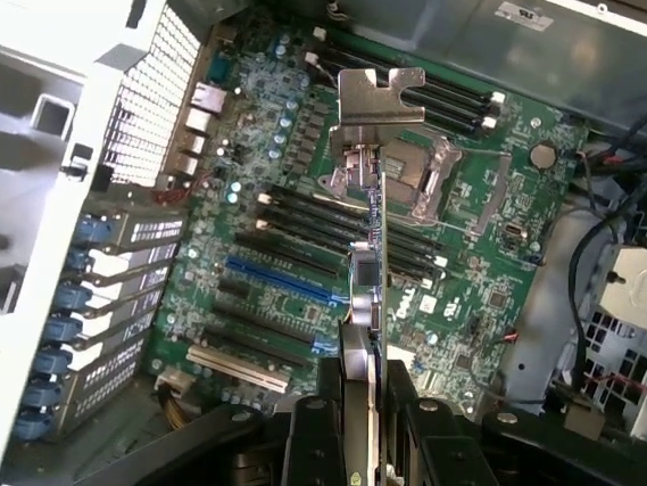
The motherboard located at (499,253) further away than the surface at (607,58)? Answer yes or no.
Yes.

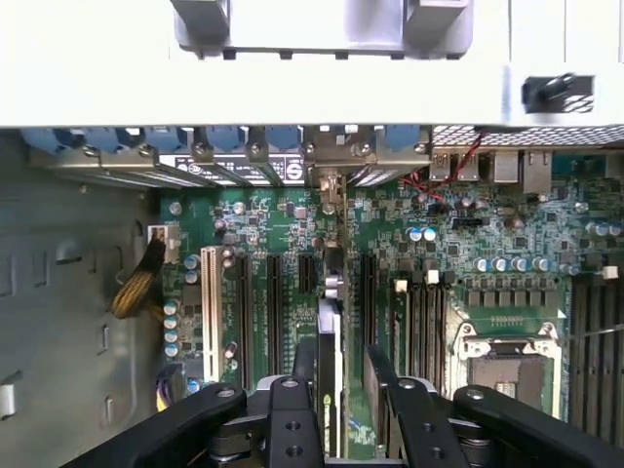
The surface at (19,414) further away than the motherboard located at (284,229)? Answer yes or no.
No.

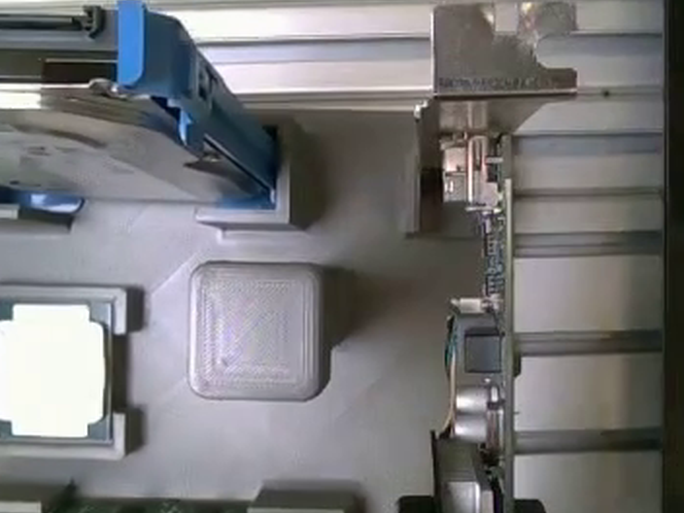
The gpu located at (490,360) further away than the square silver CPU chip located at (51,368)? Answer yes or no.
No.

